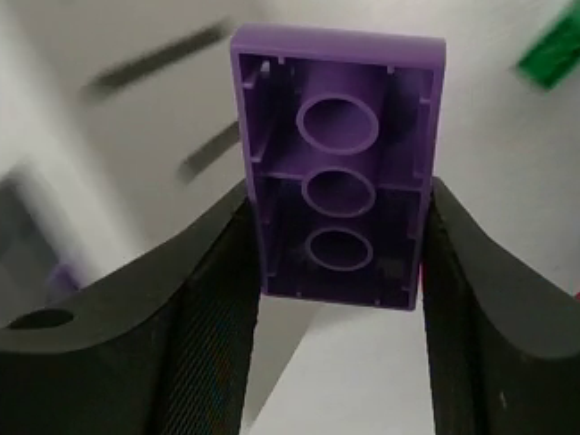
- Quick check: is the purple lego near column 339, row 161 less than 60 millimetres wide? (yes/no)
- Yes
- Versus the purple lego near column 339, row 161, is the white bins near column 16, row 36 further right or further left in the image?
- Left
- in the photo, does the purple lego near column 339, row 161 have to go down or up to get to the white bins near column 16, row 36?
- Up
